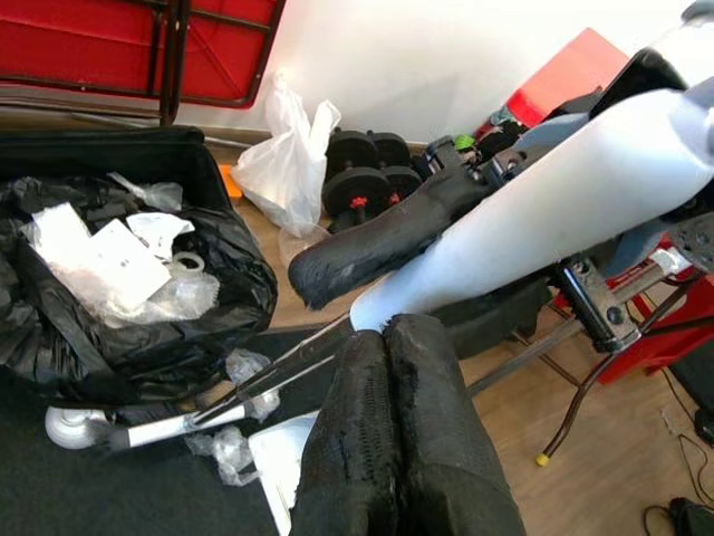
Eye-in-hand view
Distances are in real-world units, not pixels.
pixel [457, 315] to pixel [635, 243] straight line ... 6.9 cm
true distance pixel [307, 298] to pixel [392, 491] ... 8.8 cm
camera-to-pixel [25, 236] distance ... 69.4 cm
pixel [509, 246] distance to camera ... 13.4 cm
